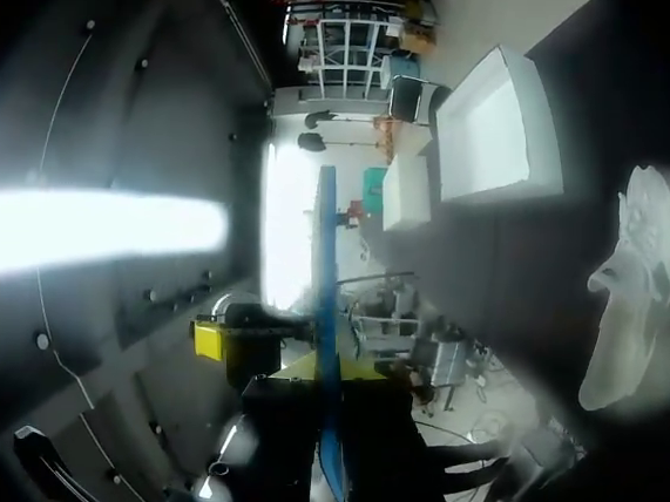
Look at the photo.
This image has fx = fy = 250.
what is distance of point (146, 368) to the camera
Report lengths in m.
about 1.95m
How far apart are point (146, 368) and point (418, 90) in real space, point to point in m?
about 3.59m
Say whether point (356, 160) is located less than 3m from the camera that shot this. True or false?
false
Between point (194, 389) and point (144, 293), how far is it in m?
about 1.77m
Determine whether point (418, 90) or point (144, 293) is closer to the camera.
point (418, 90)
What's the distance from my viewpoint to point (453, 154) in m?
about 0.61m
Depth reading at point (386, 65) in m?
about 2.77m
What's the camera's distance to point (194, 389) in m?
about 2.87m
